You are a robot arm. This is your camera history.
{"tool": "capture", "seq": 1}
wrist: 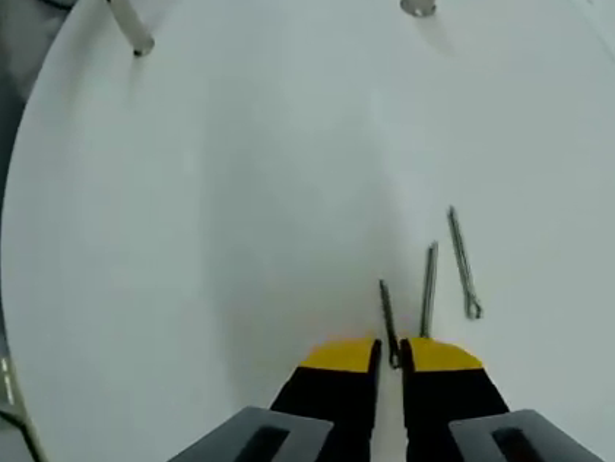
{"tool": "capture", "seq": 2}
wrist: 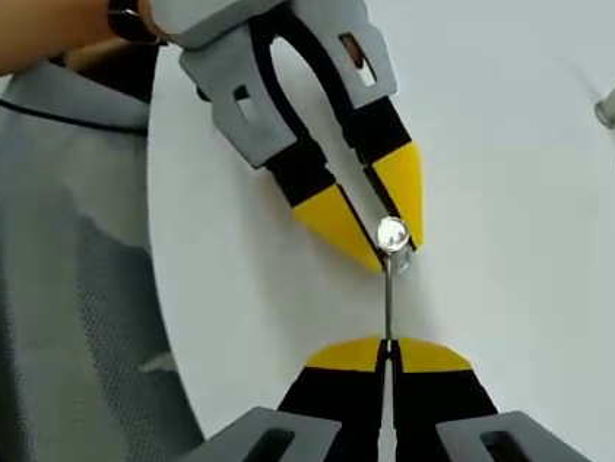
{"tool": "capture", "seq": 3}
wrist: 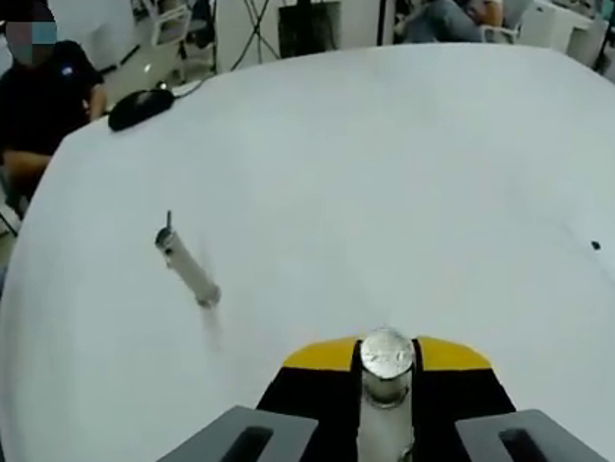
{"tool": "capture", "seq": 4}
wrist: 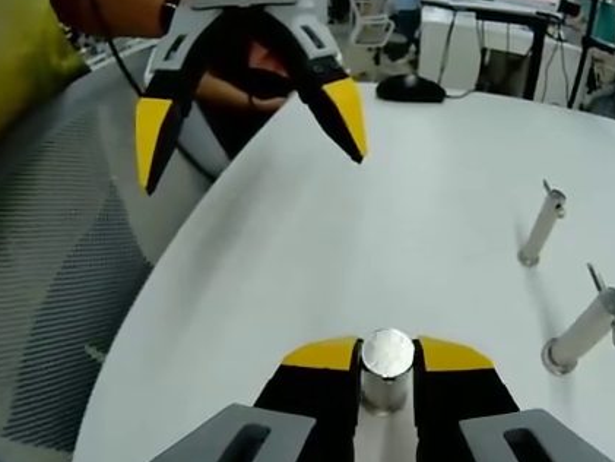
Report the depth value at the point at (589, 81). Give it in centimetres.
about 128.0 centimetres

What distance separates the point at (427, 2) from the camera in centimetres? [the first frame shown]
about 15.1 centimetres

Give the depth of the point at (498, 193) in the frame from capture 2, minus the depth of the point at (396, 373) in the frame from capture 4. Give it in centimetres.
6.4 centimetres

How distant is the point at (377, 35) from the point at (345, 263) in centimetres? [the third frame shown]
about 177.8 centimetres

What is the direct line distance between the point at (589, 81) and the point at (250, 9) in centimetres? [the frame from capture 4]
about 241.4 centimetres

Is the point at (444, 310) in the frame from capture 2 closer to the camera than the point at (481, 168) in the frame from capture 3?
yes

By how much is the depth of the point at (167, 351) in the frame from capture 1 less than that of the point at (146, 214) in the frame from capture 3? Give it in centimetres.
12.8 centimetres

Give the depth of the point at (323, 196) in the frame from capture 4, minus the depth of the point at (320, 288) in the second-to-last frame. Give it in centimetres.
8.4 centimetres

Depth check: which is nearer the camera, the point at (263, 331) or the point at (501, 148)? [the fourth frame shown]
the point at (263, 331)

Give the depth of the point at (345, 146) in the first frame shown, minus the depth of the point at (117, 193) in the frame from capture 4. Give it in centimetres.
-10.1 centimetres

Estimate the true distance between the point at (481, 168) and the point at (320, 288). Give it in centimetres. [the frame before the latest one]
about 18.6 centimetres

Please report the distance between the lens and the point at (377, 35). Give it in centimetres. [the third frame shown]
about 151.4 centimetres

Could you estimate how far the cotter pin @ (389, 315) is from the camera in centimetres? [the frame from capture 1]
about 12.4 centimetres

